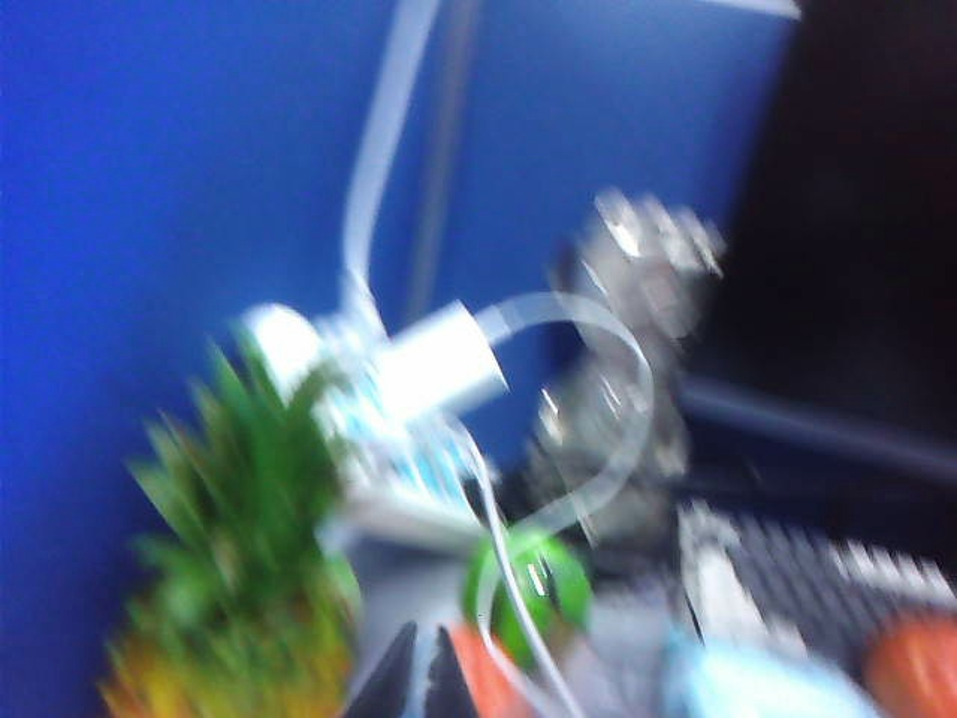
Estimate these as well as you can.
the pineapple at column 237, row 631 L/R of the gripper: left
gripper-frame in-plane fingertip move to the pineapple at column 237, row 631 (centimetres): left by 9, then down by 13
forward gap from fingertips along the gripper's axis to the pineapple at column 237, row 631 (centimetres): 11
